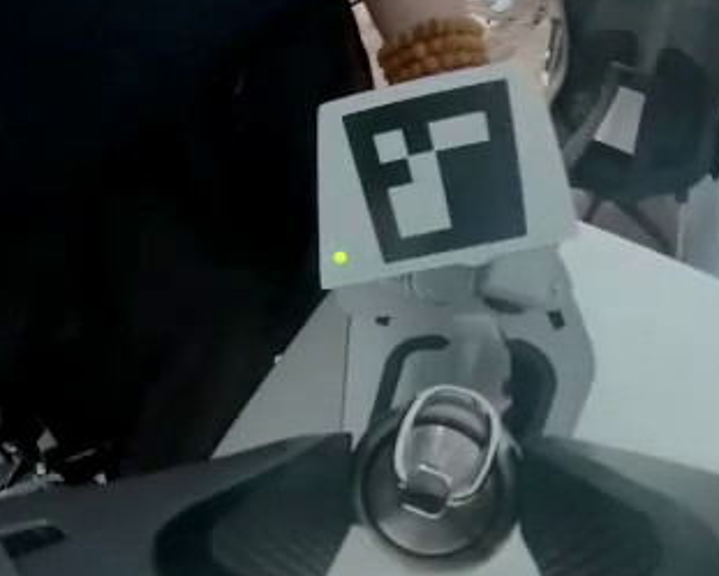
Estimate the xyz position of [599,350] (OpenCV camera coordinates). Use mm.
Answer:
(173, 49, 215)

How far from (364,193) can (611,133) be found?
851 millimetres

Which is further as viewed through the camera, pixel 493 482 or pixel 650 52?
pixel 650 52

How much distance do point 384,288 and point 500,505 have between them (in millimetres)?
100

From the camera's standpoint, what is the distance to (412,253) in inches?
4.33

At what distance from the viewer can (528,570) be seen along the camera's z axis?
166 mm

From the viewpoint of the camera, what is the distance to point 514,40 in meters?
1.922

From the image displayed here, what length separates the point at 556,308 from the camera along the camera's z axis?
0.457 ft

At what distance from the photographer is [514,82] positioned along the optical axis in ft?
0.269

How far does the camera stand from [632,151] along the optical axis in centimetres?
62.9

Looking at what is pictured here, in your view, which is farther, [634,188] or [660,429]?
[634,188]

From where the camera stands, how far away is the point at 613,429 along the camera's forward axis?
187mm

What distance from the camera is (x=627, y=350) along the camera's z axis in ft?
0.681

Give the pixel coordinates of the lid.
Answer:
(435,477)

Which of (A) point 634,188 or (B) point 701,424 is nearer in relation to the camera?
(B) point 701,424

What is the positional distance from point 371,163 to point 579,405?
0.149 m

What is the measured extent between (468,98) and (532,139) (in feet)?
0.075

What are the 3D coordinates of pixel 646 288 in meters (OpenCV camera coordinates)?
(0.231, 0.003, 0.224)
